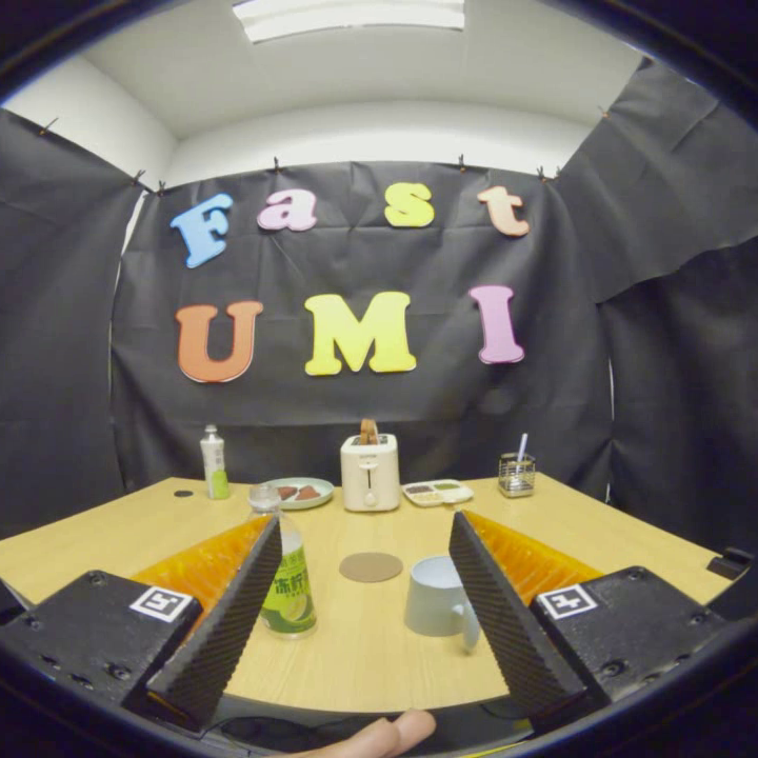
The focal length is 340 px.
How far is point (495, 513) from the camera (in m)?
0.614
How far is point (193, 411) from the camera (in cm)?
97.2
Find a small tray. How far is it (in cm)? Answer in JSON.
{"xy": [436, 493], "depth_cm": 75.3}
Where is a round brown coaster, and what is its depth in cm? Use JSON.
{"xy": [372, 567], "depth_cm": 42.4}
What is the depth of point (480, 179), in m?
1.096
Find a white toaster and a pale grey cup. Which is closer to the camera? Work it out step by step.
White toaster: pixel (370, 473), depth ~ 67.6 cm
Pale grey cup: pixel (438, 595), depth ~ 25.9 cm
Depths: 25.9 < 67.6
Answer: pale grey cup
